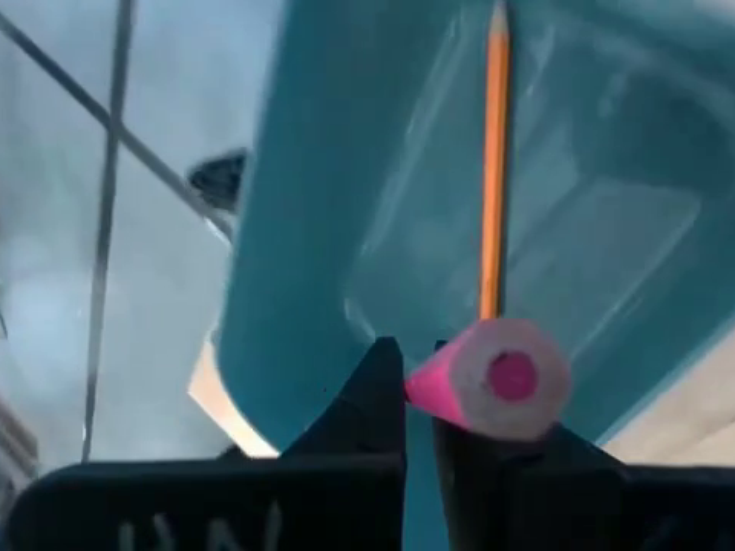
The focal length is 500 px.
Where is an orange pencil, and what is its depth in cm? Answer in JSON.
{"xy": [499, 39], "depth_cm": 17.4}
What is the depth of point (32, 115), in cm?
200.2
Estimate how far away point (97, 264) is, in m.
2.20
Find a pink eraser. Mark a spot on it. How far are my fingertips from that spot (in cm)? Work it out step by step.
Where the fingertips would meet: at (425, 367), depth ≈ 11.0 cm
Pink eraser: at (489, 384), depth ≈ 6.0 cm
Forward = object depth − fingertip depth = 6.0 − 11.0 = -5.0 cm
Right of the fingertips ≈ 0.3 cm
Down from the fingertips ≈ -0.6 cm
Straight-line distance = √(forward² + right² + down²) = √((-5.0)² + 0.3² + (-0.6)²) = 5.0 cm
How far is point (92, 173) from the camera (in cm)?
193.2
